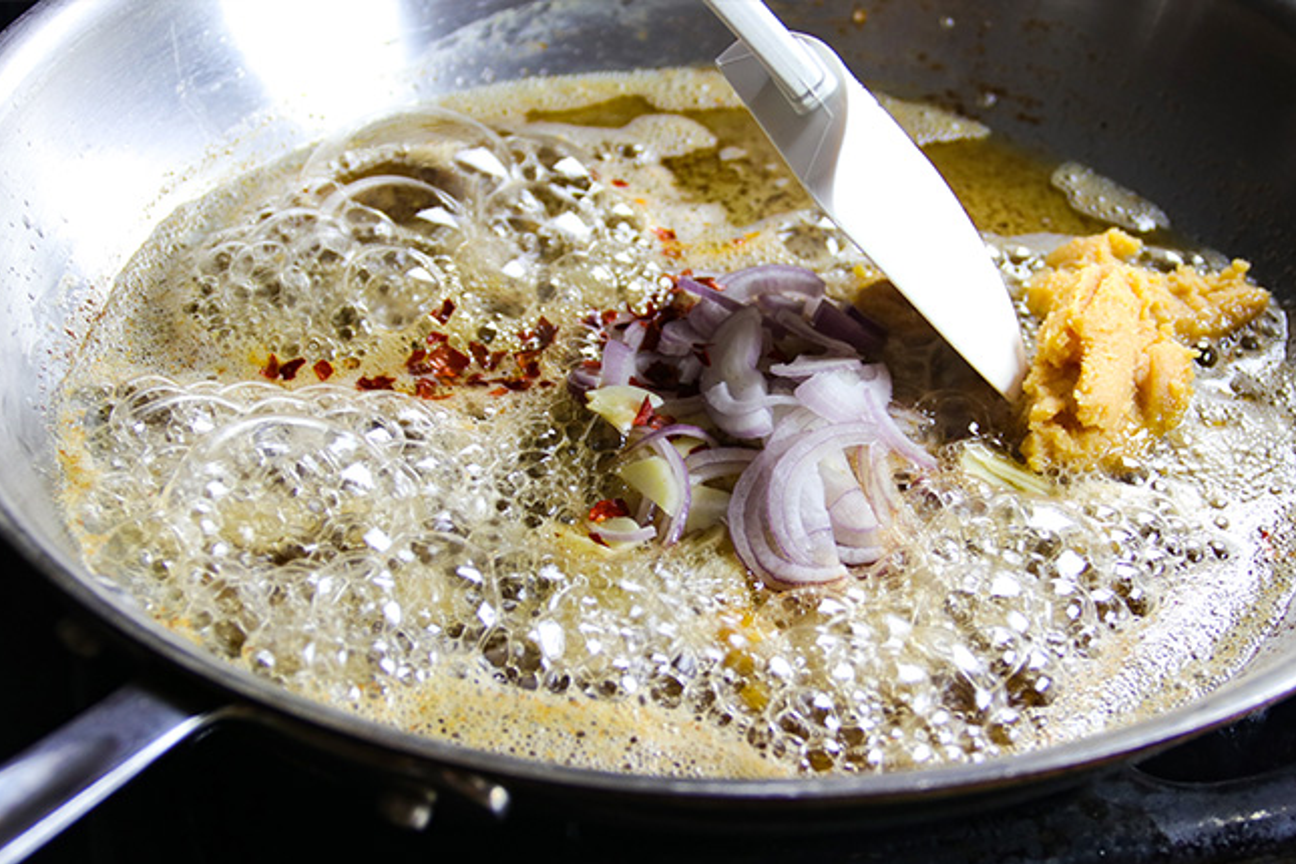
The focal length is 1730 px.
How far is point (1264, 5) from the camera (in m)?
0.361
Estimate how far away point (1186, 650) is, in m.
0.295
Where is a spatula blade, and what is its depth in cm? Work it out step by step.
Position in the image: (891, 207)
Edges: (742, 43), (1023, 380)
Size in pixels = sqrt((1023 - 742)^2 + (380 - 43)^2) = 439 px
True size ≈ 8.0 cm
Distance from the camera = focal length * true size / size in pixels = 1730 * 8.0 / 439 = 31.5 cm
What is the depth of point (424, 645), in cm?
28.1
